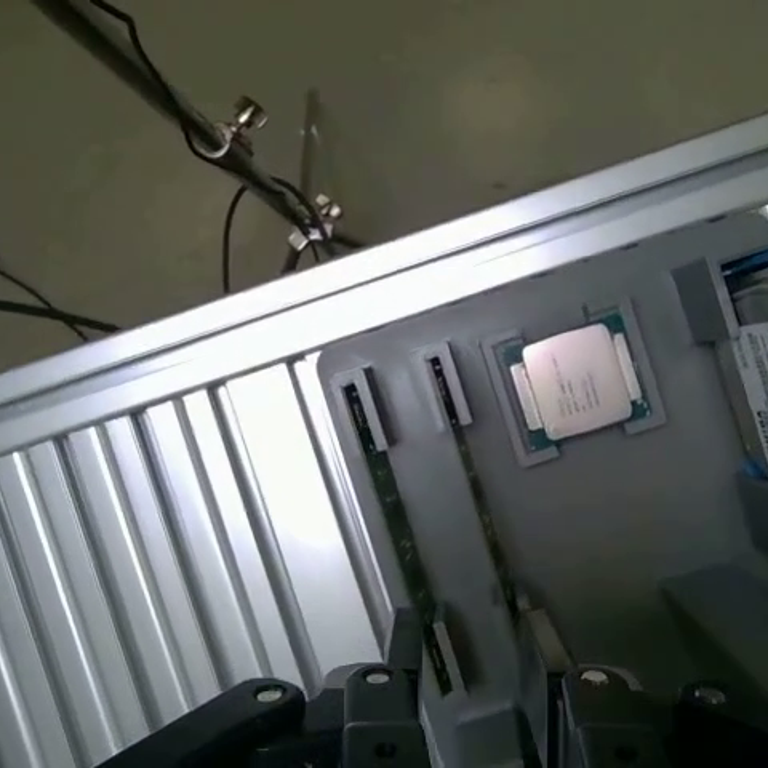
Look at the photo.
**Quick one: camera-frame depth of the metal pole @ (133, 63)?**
~31.2 cm

